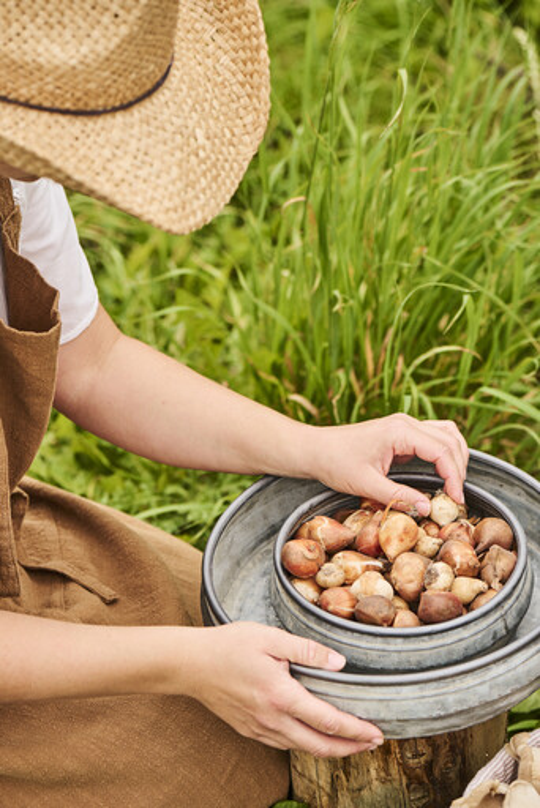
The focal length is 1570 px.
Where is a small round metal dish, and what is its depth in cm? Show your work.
Pixel: (406, 641)
Opposite edges: (270, 597), (529, 600)
Size in pixels = sqrt((529 - 270)^2 + (600 - 597)^2) = 259 px
True size: about 23.4 cm
Distance = focal length * true size / size in pixels = 1570 * 23.4 / 259 = 141.8 cm
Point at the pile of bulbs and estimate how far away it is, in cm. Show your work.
Pixel: (400, 562)
Opposite edges: (283, 565), (515, 559)
Size in pixels = sqrt((515 - 283)^2 + (565 - 559)^2) = 232 px
True size: about 22.1 cm
Distance = focal length * true size / size in pixels = 1570 * 22.1 / 232 = 149.6 cm
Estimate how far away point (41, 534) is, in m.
1.665
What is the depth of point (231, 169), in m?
1.418
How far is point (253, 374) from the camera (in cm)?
215.0
